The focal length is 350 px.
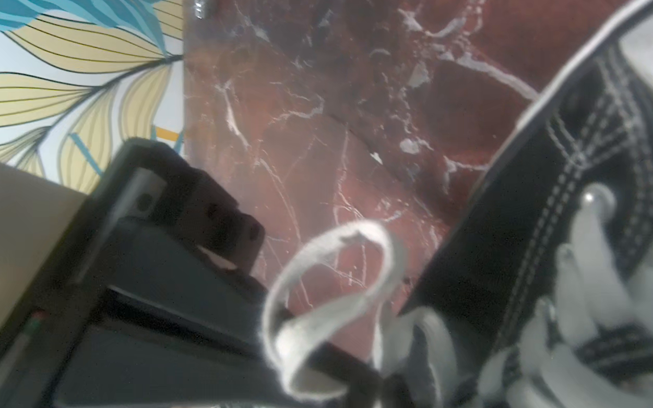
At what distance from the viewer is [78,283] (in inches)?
4.48

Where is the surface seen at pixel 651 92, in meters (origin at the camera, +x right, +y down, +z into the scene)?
(0.066, -0.021, 0.063)

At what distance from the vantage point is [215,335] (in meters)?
0.107

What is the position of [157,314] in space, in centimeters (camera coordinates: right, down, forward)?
(-4.8, 3.0, 11.1)

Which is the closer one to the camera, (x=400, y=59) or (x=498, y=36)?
(x=498, y=36)

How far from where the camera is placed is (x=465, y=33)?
0.138m

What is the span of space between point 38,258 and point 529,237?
5.82 inches

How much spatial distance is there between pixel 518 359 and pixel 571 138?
5.6 cm

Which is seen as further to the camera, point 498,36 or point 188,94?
point 188,94

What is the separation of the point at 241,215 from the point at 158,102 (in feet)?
1.780

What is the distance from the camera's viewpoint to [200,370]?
10.2 centimetres

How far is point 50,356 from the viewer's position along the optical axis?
4.15 inches

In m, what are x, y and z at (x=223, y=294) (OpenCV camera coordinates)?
(-0.029, 0.024, 0.108)

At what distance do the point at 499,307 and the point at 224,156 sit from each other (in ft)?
1.239

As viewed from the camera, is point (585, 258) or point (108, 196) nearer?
point (585, 258)

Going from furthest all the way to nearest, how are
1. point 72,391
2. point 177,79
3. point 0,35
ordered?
point 177,79 → point 0,35 → point 72,391

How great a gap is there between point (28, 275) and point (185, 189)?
0.050 m

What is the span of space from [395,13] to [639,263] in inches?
5.89

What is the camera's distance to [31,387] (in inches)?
4.07

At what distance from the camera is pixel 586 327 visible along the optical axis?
0.073 metres

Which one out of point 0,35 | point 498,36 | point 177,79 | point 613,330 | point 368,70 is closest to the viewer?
point 613,330

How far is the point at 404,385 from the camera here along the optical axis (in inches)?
3.44

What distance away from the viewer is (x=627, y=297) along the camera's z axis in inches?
2.58
